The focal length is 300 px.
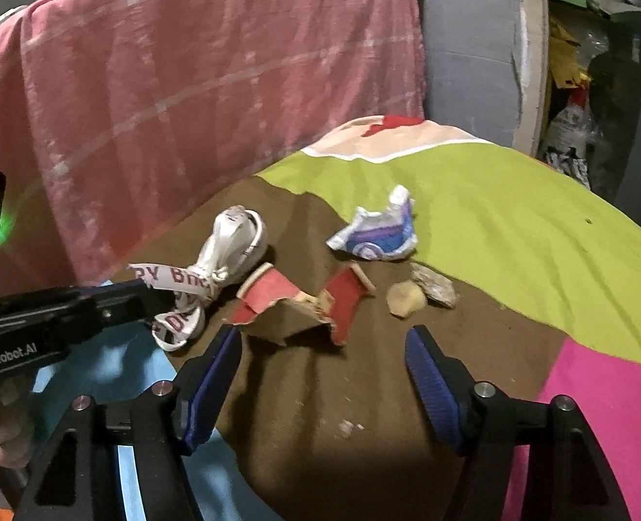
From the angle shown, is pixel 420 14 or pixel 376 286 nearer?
pixel 376 286

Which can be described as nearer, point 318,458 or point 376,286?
point 318,458

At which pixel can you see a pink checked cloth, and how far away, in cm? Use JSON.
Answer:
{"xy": [206, 88], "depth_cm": 22.5}

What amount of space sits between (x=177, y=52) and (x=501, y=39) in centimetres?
55.5

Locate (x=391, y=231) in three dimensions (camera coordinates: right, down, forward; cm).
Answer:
(3.9, -1.6, 16.2)

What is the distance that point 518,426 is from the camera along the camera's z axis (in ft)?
0.192

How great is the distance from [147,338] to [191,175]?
17.2 cm

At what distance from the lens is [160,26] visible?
0.160 meters

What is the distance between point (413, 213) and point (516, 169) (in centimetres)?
11.7

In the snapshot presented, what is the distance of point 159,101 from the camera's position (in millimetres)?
198

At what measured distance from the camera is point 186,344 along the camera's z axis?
0.140 meters

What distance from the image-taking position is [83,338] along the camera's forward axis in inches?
3.51

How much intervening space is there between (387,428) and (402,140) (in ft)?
0.802

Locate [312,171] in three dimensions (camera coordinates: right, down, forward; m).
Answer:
(-0.006, -0.077, 0.250)

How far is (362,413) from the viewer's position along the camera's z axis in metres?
0.110

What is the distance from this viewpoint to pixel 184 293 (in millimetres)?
139

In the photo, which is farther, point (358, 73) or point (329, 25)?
point (358, 73)

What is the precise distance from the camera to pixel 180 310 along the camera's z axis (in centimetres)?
14.1
